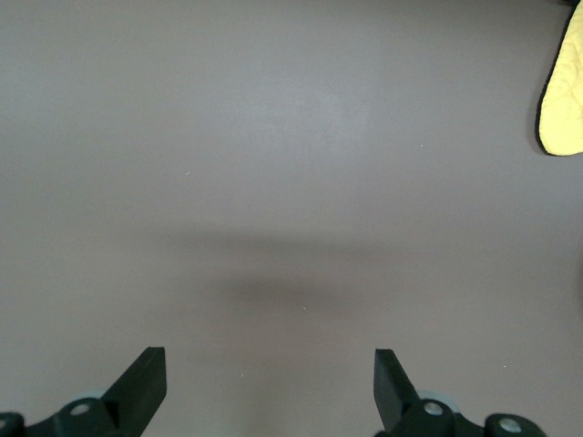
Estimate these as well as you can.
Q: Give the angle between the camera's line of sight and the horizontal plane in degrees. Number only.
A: 82
